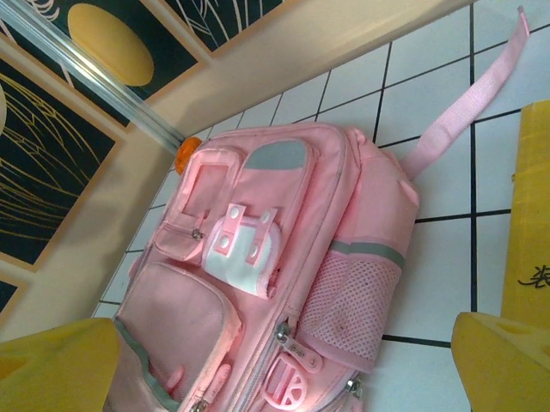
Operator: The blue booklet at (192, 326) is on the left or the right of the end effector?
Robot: This image doesn't seem to have a blue booklet in it.
Operator: Give the pixel coordinates of the yellow booklet.
Robot: (533, 215)
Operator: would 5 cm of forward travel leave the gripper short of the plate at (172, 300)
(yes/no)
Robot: This photo doesn't show any plate.
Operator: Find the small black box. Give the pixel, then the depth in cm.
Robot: This photo doesn't show any small black box.
